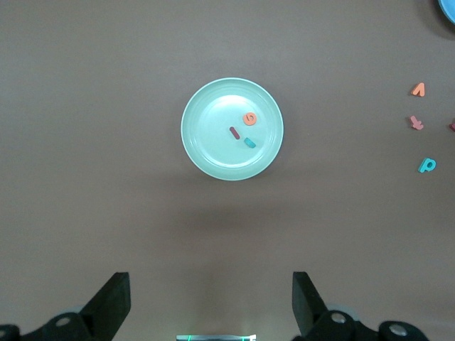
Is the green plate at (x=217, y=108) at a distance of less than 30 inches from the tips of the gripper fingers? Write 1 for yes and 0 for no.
1

